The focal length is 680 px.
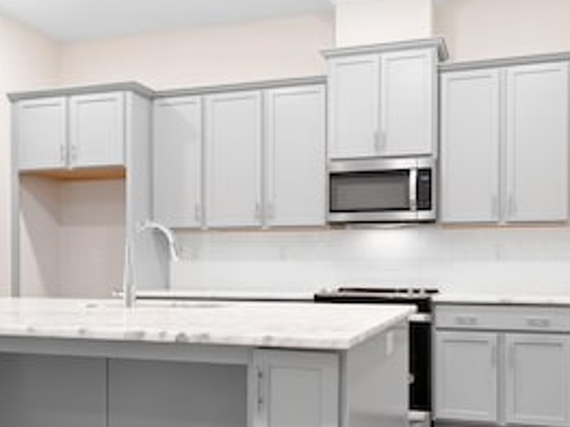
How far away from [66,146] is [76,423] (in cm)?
310

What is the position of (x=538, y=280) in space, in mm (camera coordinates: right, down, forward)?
(1752, 473, 4669)

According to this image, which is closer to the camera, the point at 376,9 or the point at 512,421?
the point at 512,421

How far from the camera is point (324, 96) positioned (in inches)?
194

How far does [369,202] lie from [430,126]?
0.64 meters

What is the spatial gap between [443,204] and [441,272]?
0.55 m

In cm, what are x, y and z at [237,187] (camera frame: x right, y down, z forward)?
(-36, -19, 513)

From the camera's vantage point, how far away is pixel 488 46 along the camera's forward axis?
488 cm

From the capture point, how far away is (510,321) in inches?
162

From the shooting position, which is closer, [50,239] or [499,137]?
[499,137]

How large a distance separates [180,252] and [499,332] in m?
2.66

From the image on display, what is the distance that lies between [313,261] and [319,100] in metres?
1.21

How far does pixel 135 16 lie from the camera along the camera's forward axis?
215 inches

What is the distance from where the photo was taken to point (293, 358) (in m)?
1.90

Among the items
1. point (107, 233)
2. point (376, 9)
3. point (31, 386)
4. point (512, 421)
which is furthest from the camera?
point (107, 233)

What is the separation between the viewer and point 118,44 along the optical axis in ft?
19.6

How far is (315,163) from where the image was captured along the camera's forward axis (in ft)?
16.2

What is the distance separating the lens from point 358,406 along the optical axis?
2038 mm

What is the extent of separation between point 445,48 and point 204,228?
85.6 inches

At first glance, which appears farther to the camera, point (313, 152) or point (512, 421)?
point (313, 152)

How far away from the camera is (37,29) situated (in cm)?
577

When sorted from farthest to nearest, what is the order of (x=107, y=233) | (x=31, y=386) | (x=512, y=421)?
(x=107, y=233), (x=512, y=421), (x=31, y=386)

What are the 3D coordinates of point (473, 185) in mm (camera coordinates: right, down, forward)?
(1254, -177, 4537)
